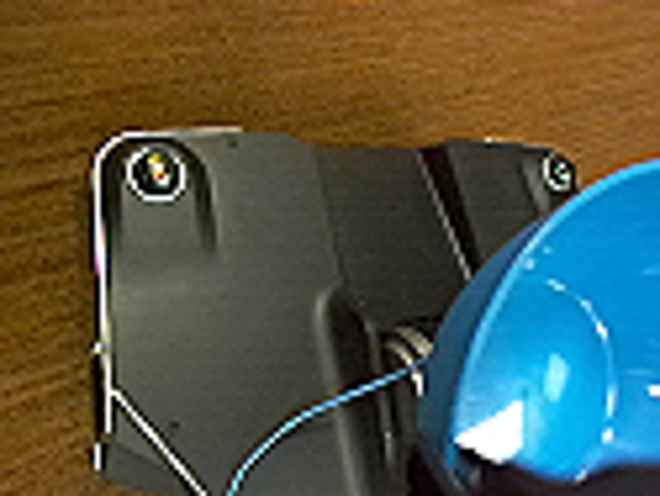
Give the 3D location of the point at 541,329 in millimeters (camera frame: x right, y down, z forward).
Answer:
(86, 33, 191)

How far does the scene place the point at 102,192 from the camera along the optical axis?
1.518ft

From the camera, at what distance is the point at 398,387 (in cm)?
41.8

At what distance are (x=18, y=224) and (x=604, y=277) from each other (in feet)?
2.208

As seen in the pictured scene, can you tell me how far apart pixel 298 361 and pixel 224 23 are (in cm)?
64.9

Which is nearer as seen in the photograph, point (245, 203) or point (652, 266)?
point (652, 266)

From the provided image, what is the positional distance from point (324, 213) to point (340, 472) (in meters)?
0.259

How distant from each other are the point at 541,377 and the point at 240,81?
72.1 centimetres

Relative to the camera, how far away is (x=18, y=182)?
64.4cm

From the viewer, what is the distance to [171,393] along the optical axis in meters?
0.418

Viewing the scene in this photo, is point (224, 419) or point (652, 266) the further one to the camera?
point (224, 419)

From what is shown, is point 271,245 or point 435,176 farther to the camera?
point 435,176

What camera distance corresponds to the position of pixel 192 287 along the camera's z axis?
458 mm

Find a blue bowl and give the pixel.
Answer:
(646,329)

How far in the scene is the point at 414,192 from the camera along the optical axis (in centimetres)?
64.6

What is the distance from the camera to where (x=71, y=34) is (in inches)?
29.05

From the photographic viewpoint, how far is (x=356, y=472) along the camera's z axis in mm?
426

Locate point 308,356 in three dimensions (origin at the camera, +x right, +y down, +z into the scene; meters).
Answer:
(-0.020, 0.104, 0.460)
